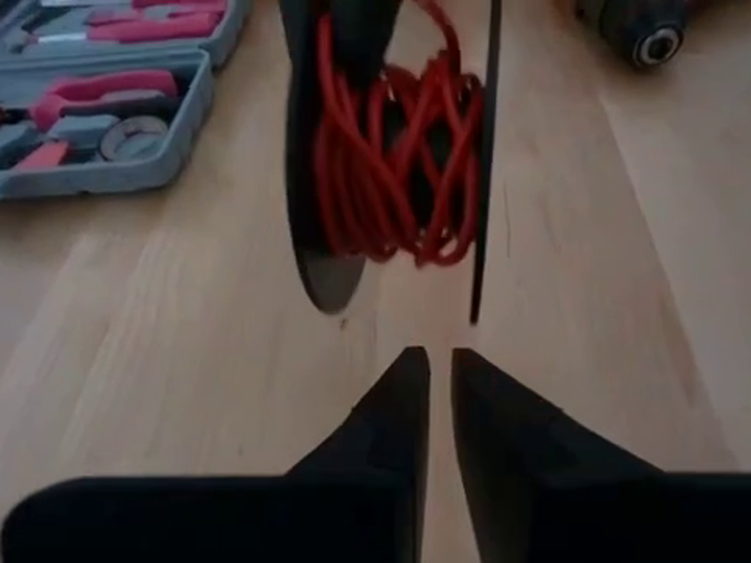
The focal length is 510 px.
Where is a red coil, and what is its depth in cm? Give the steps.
Location: (373, 229)
Endpoints: (317, 128), (475, 134)
Apparent span = sqrt((475 - 317)^2 + (134 - 128)^2) = 158 px
Physical span ≈ 3.1 cm
Distance from the camera = focal length * physical span / apparent span = 510 * 3.1 / 158 = 10.0 cm
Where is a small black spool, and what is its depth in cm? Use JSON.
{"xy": [363, 41], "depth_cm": 9.4}
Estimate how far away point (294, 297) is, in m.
0.240
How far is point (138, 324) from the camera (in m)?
0.239
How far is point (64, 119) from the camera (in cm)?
31.9
